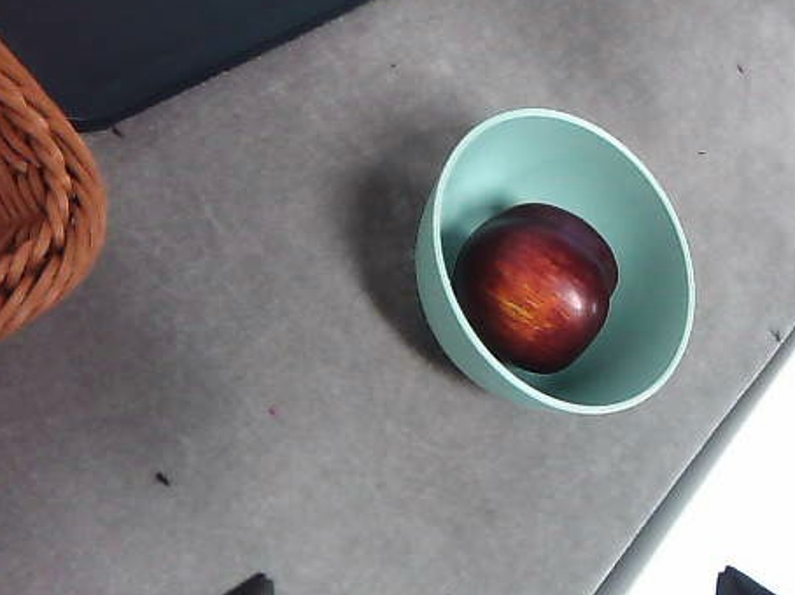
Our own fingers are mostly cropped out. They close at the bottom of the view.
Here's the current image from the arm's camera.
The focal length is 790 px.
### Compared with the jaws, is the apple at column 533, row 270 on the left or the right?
right

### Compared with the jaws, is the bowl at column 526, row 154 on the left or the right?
right

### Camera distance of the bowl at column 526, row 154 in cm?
33.0 cm

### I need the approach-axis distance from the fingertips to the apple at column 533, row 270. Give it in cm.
18.3 cm

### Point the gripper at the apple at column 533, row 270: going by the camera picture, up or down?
up

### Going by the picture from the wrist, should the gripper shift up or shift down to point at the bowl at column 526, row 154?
up

